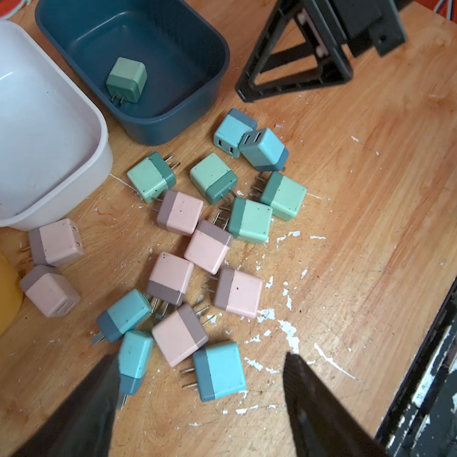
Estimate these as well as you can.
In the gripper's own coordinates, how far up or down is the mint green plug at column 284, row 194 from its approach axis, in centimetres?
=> down by 2.0 centimetres
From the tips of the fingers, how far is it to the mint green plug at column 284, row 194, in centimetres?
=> 23.9 centimetres
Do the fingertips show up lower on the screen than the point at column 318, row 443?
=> no
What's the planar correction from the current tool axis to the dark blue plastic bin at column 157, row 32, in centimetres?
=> left by 6.2 centimetres, up by 15.3 centimetres
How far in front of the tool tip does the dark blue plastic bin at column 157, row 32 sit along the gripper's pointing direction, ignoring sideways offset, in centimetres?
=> 41.2 centimetres
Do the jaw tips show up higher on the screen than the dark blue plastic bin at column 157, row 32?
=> no
